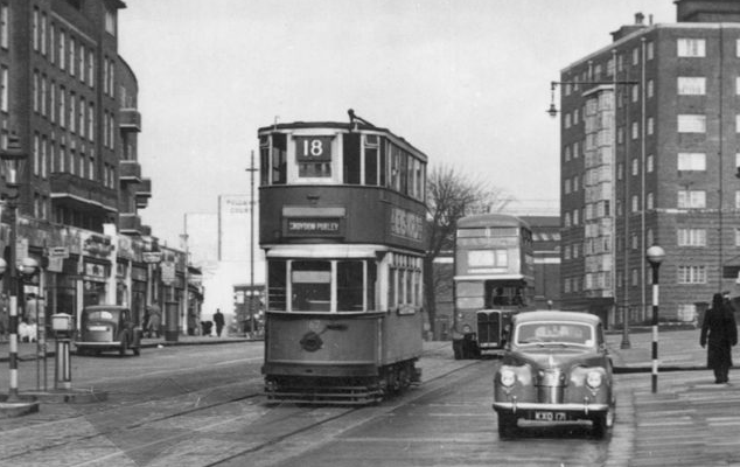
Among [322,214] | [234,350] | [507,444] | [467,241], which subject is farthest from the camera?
[234,350]

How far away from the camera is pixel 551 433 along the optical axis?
75.4 feet

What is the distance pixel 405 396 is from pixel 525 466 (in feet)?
47.2

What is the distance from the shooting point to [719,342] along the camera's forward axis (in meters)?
31.8

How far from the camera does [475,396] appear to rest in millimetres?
32351

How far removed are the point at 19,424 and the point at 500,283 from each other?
3016 cm

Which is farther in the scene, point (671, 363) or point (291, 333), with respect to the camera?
point (671, 363)

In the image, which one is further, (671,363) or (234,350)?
(234,350)

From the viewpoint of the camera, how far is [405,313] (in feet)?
106

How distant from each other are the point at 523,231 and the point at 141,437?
33.3 meters

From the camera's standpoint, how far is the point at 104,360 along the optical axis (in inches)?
2126

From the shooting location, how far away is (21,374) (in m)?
40.2

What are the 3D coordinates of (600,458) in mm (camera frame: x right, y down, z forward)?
(2593, 2527, 19116)

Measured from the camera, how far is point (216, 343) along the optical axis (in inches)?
3117

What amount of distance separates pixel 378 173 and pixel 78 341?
31.4m

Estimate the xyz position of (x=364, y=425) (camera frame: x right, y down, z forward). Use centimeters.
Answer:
(-8, 276, 2436)

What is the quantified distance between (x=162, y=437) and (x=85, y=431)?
1615 mm

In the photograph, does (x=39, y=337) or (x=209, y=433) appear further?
(x=39, y=337)

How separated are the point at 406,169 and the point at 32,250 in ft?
159

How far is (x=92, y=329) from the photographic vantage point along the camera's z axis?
5742 cm

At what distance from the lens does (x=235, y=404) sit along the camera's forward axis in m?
29.2

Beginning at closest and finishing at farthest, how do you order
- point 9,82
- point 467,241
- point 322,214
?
point 322,214 < point 467,241 < point 9,82

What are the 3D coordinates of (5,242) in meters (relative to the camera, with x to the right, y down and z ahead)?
(-16.08, 0.39, 74.63)
